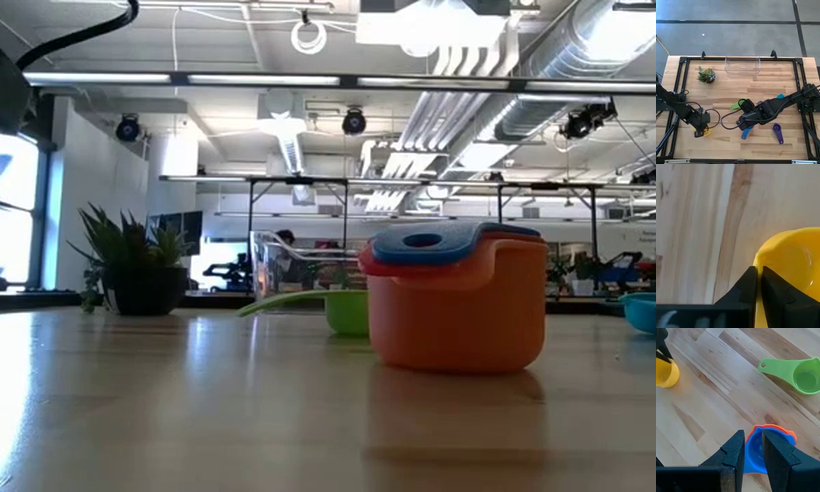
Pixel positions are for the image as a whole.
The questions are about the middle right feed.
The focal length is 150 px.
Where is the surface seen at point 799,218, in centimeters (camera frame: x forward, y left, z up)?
(13.6, -5.6, 2.5)

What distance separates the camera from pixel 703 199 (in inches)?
4.89

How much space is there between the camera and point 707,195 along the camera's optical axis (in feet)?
0.408

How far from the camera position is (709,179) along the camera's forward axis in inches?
4.83

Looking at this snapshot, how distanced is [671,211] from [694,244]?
0.031 m

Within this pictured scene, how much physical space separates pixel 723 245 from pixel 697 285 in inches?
1.61

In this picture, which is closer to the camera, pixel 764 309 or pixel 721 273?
pixel 764 309

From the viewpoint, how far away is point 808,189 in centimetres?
13.3

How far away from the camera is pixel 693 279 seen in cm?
13.1

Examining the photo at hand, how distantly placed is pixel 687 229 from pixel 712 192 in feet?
0.117

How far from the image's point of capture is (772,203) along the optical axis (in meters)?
0.131

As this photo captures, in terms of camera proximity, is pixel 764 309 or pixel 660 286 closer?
pixel 764 309

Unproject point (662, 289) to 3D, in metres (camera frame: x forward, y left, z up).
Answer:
(0.129, 0.063, -0.036)

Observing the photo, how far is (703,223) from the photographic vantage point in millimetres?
127

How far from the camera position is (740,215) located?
0.129 meters

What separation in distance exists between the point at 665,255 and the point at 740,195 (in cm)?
7.8
